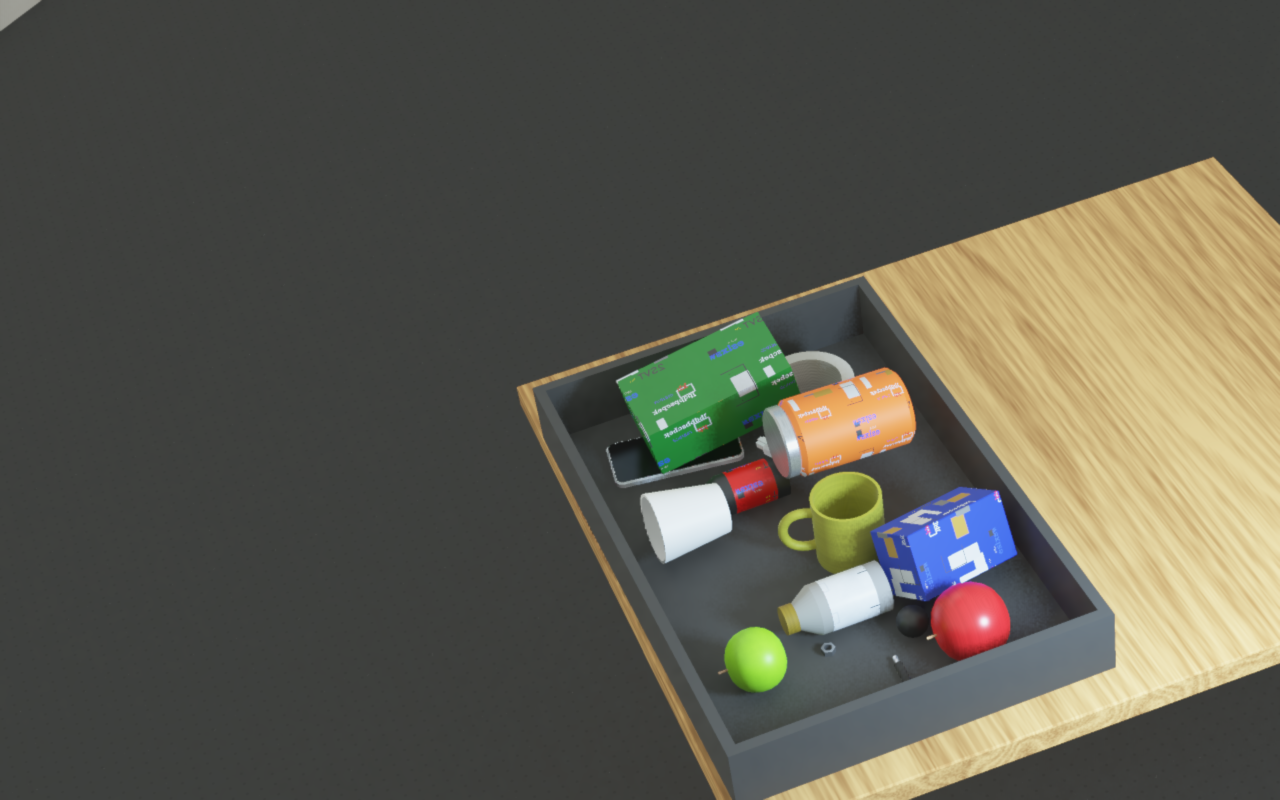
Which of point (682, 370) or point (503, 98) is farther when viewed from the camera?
point (503, 98)

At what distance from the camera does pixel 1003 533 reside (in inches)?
100.98

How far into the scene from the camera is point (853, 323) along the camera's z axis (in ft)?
9.531

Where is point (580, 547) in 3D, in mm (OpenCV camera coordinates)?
(-89, 220, 3792)

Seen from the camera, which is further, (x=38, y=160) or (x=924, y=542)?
(x=38, y=160)

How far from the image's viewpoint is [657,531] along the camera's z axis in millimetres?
2685

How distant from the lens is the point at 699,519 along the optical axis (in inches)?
103.52

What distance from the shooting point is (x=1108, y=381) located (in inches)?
110.35

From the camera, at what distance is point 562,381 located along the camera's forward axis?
281.6 cm

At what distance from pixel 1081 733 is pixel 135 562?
1881 millimetres

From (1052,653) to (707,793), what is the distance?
104.4 cm

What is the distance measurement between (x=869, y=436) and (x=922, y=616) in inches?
8.47

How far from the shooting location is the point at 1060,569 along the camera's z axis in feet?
8.243

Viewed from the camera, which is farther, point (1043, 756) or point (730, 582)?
point (1043, 756)

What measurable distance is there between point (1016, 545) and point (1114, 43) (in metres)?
2.178

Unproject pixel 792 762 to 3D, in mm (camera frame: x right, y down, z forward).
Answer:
(144, 342, 2403)

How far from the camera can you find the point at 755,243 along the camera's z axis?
14.097 feet
